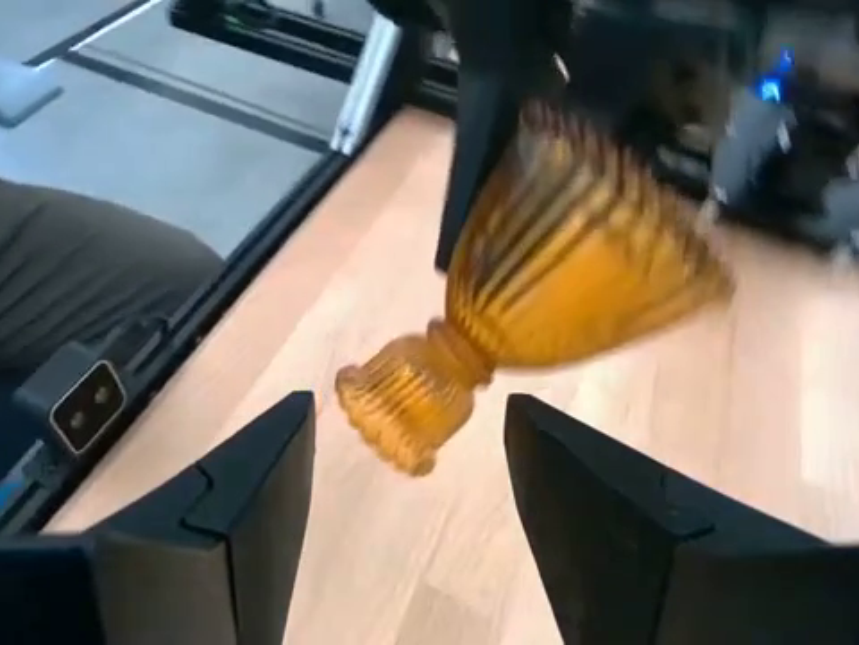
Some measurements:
- Wrist image vertical direction from the tool axis for the wide amber goblet: Up.
- TCP lateral offset to the wide amber goblet: Right: 4 cm.
- viewer distance to the wide amber goblet: 13 cm.
